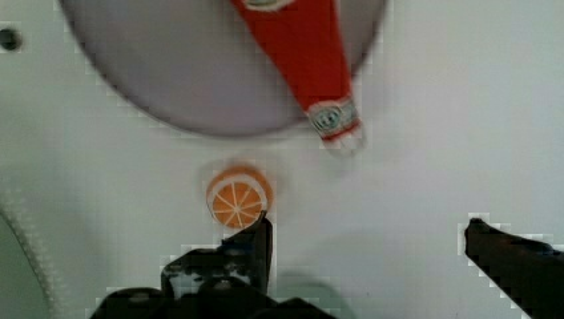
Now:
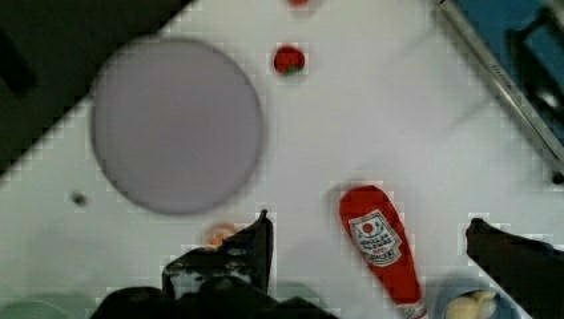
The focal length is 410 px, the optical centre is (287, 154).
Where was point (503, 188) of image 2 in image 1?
out of view
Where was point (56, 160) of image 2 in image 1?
out of view
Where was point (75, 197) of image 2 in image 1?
out of view
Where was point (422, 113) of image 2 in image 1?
[406, 196]
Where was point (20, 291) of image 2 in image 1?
out of view
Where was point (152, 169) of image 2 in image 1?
out of view
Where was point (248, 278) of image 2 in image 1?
on the gripper
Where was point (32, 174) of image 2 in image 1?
out of view
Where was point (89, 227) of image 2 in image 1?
out of view
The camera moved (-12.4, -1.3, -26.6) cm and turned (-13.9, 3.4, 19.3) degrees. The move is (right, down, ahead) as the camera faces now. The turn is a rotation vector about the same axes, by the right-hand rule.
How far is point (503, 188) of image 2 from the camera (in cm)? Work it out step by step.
Match in image 1: out of view, so can't triangulate
Depth by eye ≈ 58.2 cm
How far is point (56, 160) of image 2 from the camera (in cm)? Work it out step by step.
Match in image 1: out of view, so can't triangulate
Depth by eye ≈ 55.7 cm
